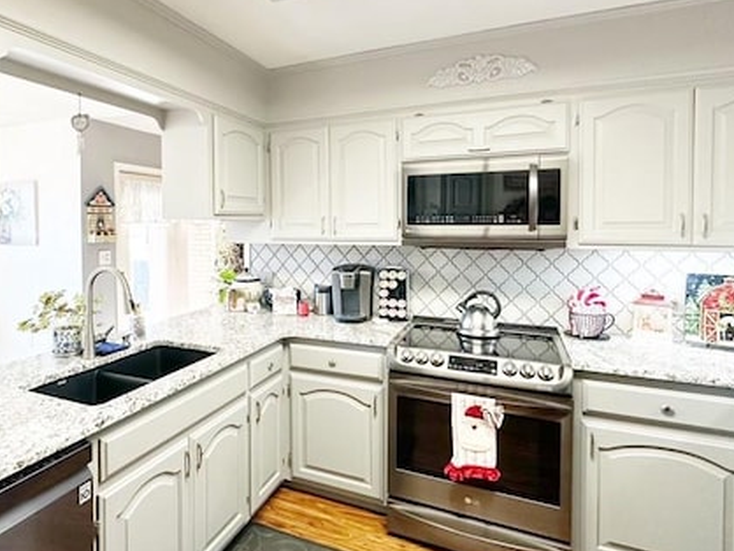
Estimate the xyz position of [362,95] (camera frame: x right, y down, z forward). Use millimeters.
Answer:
(-43, -1079, 2670)

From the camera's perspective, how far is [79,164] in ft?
11.3

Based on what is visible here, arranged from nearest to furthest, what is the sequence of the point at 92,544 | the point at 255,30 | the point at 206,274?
the point at 92,544, the point at 255,30, the point at 206,274

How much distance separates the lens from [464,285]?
285 centimetres

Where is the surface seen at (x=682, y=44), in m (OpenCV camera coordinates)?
(1.39, -1.06, 2.24)

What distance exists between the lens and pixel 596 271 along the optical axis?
266cm

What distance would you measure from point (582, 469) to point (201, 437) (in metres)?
1.61

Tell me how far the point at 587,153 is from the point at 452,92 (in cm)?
73

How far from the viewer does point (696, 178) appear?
90.0 inches

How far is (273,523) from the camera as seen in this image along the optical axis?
7.80ft

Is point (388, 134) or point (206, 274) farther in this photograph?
point (206, 274)

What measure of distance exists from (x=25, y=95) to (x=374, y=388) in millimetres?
2920

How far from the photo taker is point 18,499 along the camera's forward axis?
3.61 ft

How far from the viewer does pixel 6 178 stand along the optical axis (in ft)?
12.2

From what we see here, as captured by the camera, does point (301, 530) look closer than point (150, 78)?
No

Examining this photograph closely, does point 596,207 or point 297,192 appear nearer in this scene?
point 596,207

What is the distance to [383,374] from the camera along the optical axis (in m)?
2.40

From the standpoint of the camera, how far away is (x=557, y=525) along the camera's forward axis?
7.13 feet

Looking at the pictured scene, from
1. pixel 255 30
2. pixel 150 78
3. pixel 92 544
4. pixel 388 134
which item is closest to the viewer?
pixel 92 544

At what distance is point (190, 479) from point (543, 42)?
259cm

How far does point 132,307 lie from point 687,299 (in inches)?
104

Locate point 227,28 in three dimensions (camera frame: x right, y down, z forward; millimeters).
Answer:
(-716, -1261, 2146)

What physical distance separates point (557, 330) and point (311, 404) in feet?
4.47
